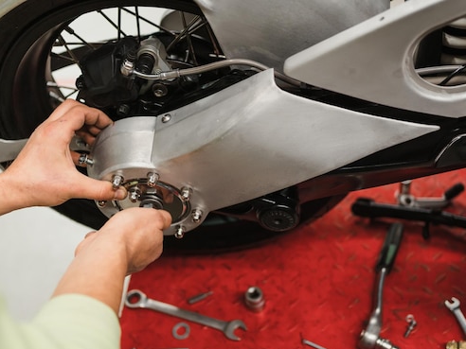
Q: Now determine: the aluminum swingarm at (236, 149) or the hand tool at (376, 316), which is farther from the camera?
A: the hand tool
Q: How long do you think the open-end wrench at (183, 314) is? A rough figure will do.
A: ~21 cm
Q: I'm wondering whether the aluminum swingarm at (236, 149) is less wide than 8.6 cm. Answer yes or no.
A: no
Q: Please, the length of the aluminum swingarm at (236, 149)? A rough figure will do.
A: ~49 cm
